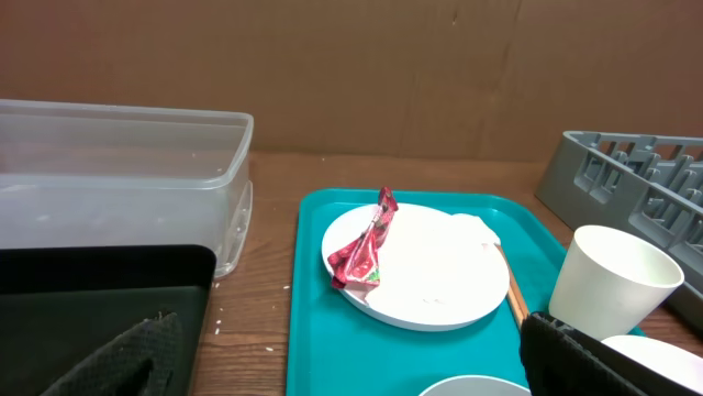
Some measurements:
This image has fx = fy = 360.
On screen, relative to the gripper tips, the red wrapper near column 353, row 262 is higher.
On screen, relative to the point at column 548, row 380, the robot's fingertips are higher.
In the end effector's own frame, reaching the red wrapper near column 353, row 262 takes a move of 0.1 centimeters right, 11.5 centimeters down and 18.5 centimeters forward.
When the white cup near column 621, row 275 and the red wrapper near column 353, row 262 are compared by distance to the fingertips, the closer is the red wrapper.
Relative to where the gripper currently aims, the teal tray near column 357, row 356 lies 0.4 centimeters right and 16.1 centimeters down.
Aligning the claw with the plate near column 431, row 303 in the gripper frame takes 7.3 centimeters right and 15.9 centimeters down.
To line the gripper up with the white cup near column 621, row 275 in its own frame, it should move 19.7 centimeters right and 9.1 centimeters down.
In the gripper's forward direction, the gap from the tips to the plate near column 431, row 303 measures 18.3 centimeters.
